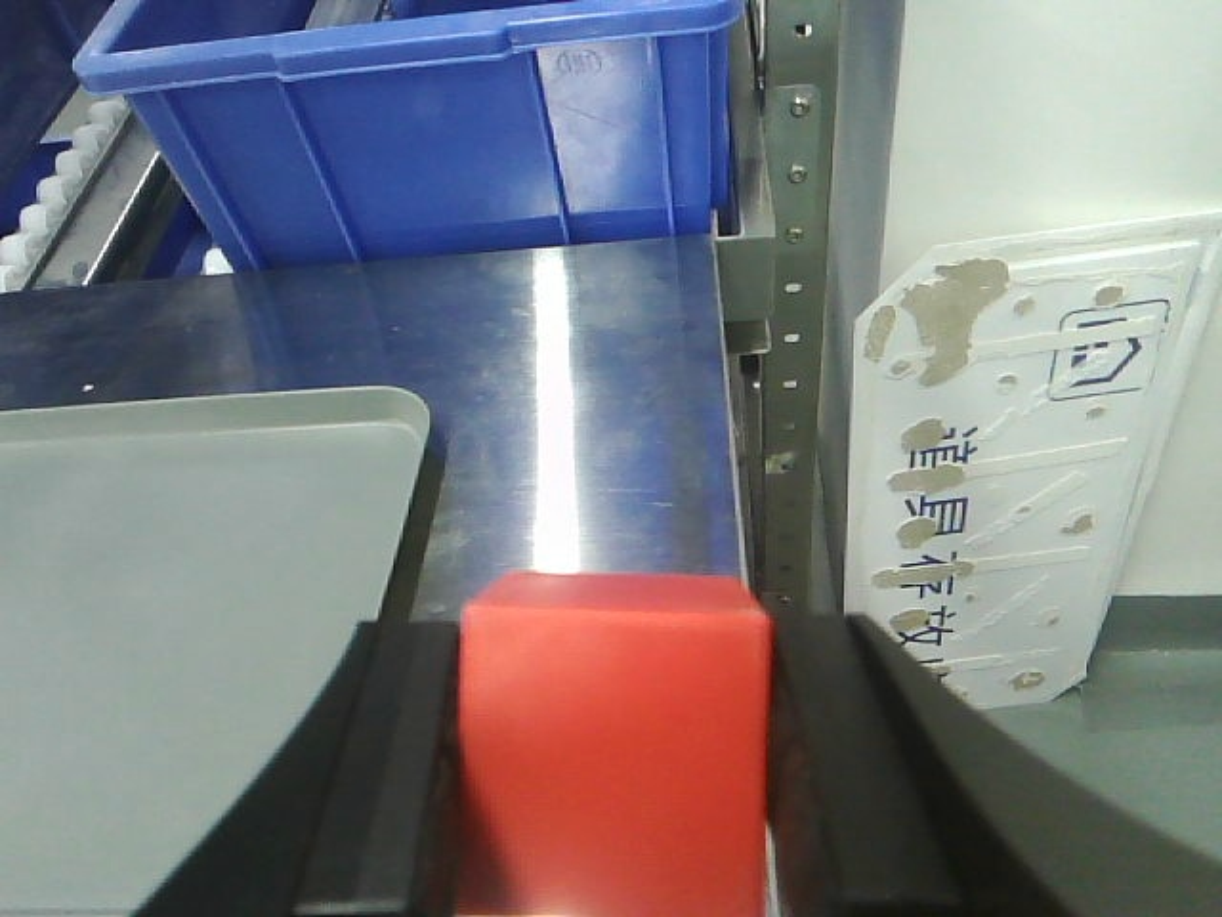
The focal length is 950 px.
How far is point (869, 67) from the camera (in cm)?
73.8
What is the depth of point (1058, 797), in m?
0.075
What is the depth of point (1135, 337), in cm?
80.1
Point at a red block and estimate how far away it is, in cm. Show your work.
Position in the image: (613, 692)
Edges: (460, 743), (764, 747)
Span in pixels = √((764 − 460)² + (747 − 743)²) = 304 px
Actual span ≈ 3.1 cm
Depth = focal length × actual span ÷ span in pixels = 950 × 3.1 ÷ 304 = 9.7 cm
